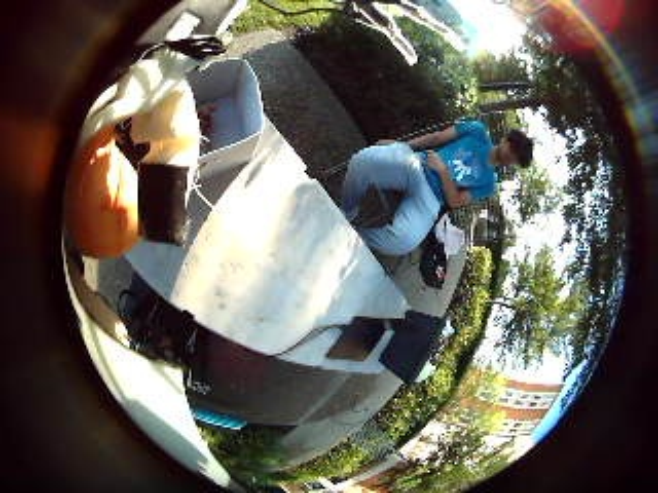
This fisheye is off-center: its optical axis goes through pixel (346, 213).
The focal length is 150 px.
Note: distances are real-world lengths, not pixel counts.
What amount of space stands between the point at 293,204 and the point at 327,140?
871 millimetres

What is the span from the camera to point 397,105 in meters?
1.044

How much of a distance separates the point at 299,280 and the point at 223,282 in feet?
0.786

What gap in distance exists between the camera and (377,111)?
1173 millimetres

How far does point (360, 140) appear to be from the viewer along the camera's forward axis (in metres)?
1.294

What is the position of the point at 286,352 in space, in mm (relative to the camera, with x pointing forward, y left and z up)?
(460, 214, -471)

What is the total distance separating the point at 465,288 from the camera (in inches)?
144.58

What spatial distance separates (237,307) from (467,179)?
4.156ft

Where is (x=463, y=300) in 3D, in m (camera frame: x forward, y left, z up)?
(3.469, -3.477, -2.128)

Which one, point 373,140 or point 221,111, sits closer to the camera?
point 221,111

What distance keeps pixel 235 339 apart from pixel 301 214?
486 mm

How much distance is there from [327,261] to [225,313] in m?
0.388

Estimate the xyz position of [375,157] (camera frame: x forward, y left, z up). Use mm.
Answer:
(598, -131, 291)

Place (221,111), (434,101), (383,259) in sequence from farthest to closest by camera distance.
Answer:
1. (383,259)
2. (434,101)
3. (221,111)

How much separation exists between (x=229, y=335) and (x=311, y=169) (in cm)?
103.6

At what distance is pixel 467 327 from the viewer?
2.912 metres

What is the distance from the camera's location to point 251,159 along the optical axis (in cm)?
37.1

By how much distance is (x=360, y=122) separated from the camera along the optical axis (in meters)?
1.326

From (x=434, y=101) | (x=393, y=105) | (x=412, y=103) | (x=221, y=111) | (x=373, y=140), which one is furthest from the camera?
(x=373, y=140)

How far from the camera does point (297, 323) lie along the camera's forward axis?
0.497 metres

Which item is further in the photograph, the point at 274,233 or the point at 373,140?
the point at 373,140

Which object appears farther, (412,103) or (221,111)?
(412,103)

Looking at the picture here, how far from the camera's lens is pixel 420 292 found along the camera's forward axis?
2.279m
